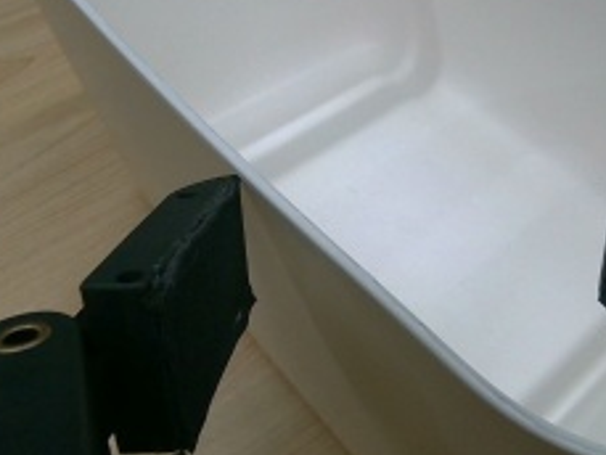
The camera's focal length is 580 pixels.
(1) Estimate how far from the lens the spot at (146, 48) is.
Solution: approx. 25.6 centimetres
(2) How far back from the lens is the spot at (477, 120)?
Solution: approx. 29.3 centimetres
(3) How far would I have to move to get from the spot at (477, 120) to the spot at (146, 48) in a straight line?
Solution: approx. 16.2 centimetres
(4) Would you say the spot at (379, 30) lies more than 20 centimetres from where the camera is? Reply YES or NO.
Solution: YES
